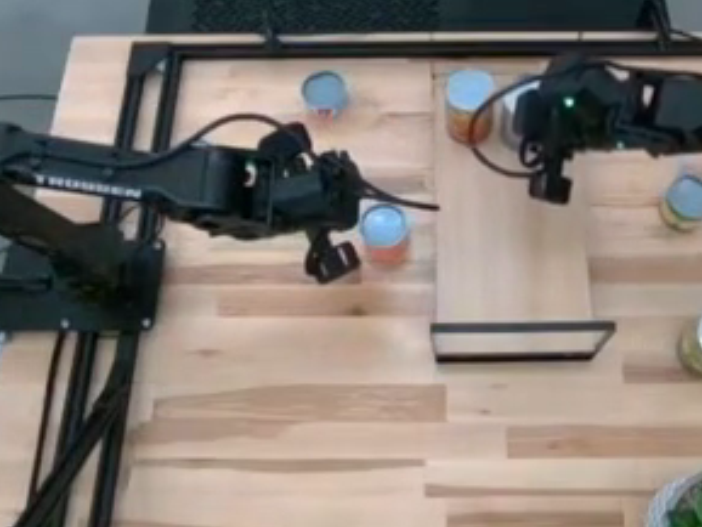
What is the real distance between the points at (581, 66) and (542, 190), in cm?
17.2
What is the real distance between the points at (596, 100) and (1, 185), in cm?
56.7
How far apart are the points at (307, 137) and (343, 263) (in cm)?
15.3
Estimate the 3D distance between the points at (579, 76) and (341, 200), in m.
0.274
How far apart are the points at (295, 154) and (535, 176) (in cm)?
28.1
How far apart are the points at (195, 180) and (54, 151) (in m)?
0.121
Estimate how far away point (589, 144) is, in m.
0.885
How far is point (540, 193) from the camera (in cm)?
91.0
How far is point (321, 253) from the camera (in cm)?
87.4
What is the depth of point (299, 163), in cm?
89.8
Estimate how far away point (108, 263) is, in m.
0.902
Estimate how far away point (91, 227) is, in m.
0.895
